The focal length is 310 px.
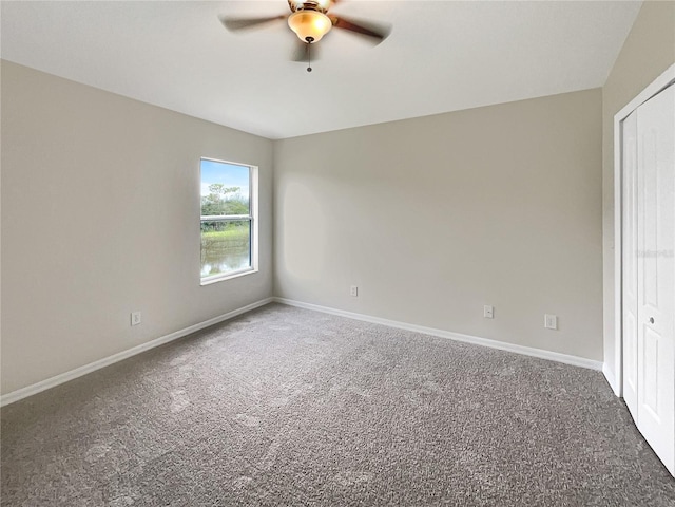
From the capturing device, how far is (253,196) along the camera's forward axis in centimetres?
447

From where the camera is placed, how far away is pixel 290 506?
1.44 m

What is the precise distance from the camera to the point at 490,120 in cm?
308

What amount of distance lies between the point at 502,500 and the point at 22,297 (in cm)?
328

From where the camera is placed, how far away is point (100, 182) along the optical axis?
2.71m

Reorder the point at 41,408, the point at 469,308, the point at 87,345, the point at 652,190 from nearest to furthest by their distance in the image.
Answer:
the point at 652,190, the point at 41,408, the point at 87,345, the point at 469,308

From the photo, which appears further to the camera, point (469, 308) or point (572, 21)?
point (469, 308)

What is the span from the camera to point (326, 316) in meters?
4.12

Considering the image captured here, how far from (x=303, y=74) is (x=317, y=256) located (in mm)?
2346

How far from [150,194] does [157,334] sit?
4.64 feet

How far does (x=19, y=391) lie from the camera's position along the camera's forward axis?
228 centimetres

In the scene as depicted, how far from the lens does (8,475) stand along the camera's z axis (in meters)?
1.59

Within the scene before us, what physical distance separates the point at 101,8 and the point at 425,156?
2851mm

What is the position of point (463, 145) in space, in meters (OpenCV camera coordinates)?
(1.29, -1.11, 3.23)

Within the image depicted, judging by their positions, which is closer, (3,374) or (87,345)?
(3,374)

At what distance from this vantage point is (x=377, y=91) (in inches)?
109

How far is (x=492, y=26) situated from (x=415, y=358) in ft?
8.39

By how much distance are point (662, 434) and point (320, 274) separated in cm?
337

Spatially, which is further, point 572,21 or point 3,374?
point 3,374

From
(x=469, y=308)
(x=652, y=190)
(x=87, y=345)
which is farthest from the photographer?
(x=469, y=308)

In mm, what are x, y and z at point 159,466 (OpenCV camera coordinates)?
(-941, 1125, 1664)

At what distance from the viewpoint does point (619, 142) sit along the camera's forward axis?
219 centimetres

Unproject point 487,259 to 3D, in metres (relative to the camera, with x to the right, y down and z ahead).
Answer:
(1.52, 0.06, 3.19)
